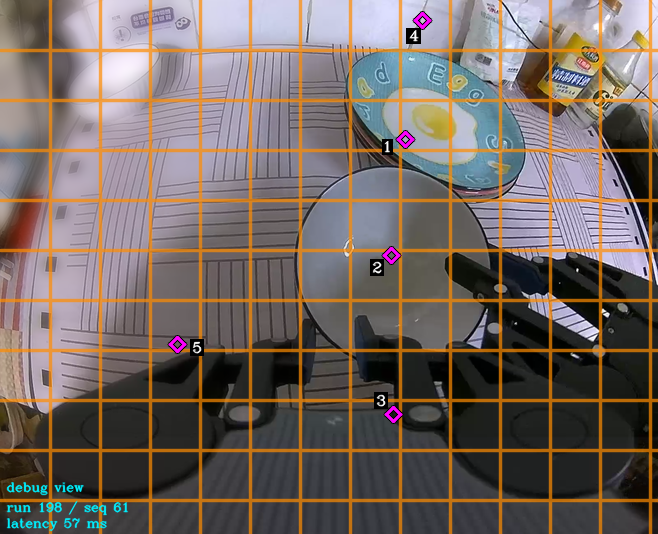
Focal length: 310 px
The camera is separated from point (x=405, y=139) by 28 centimetres.
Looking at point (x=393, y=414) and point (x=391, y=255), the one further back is point (x=391, y=255).
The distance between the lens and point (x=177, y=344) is 21 centimetres.
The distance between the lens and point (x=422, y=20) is 33 centimetres.
